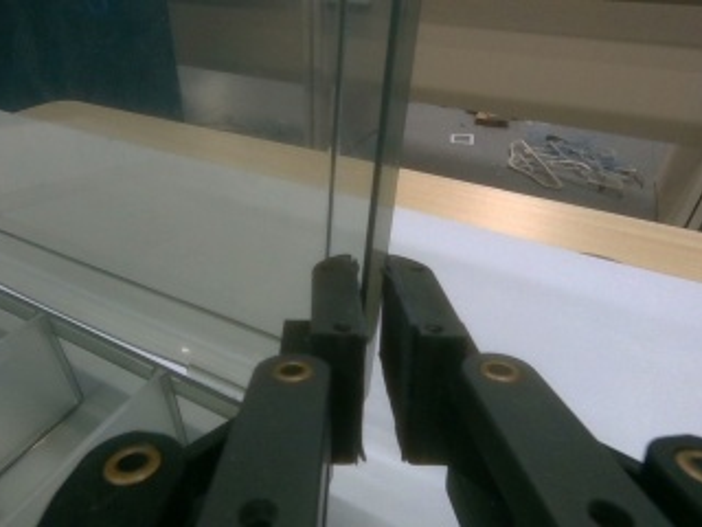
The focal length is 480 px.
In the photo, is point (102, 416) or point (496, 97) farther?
point (496, 97)

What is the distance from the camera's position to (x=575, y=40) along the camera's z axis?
127.6 cm

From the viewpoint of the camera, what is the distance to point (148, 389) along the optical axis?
98mm

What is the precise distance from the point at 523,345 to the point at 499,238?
8.0 cm

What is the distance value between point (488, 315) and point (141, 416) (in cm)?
15.1

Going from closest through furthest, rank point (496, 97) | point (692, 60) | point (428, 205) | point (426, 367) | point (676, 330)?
point (426, 367) → point (676, 330) → point (428, 205) → point (692, 60) → point (496, 97)

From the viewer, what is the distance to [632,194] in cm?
176.3

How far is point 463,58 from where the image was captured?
1.398 meters

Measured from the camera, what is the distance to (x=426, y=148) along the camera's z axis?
2.066 metres

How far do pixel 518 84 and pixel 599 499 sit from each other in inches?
59.65

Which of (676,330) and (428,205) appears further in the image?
(428,205)

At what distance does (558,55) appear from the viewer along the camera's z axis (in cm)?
131.4

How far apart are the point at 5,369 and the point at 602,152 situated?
7.456ft

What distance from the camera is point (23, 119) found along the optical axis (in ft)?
0.555

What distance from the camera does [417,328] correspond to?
79 mm

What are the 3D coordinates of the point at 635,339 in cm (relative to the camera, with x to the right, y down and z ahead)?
(11.6, 3.1, 20.1)

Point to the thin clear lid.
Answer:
(134, 220)

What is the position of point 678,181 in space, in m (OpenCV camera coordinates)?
(1.005, -0.253, 1.516)
